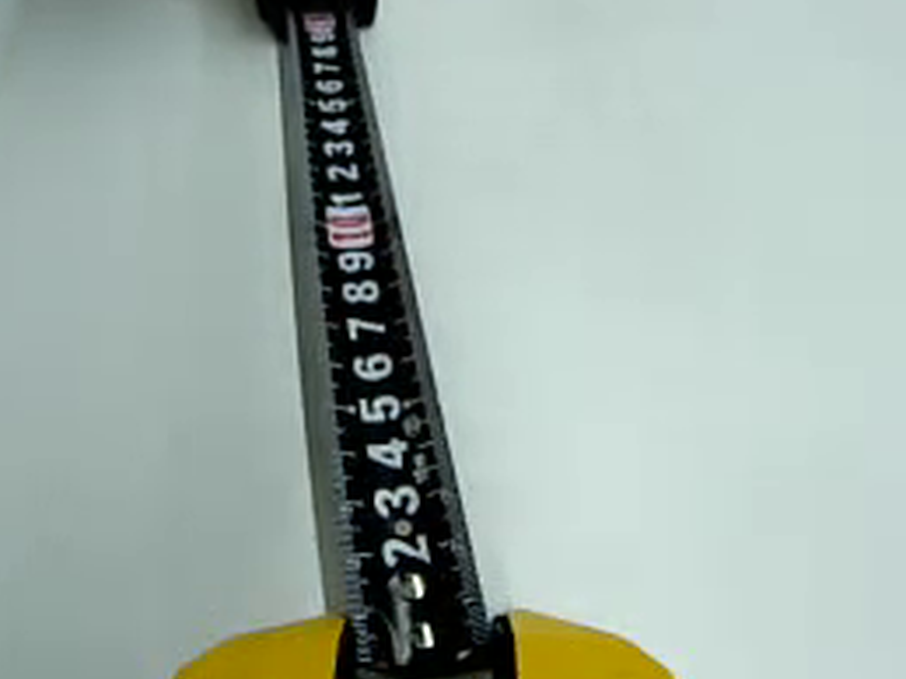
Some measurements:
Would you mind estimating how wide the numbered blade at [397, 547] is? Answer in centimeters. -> That'd be about 2.6 cm.
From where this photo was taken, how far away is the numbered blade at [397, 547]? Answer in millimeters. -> The depth is 124 mm.
